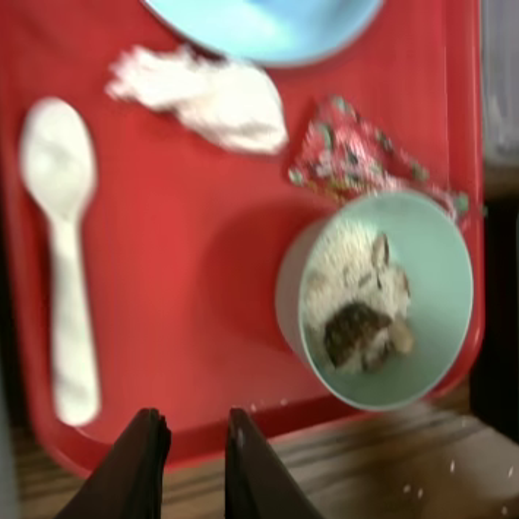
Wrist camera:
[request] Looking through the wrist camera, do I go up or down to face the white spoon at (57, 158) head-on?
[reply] up
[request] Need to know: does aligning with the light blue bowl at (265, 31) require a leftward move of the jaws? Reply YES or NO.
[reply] NO
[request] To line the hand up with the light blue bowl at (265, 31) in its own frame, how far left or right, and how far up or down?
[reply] right: 0.038m, up: 0.073m
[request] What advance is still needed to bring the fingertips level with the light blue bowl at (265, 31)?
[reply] about 0.219m
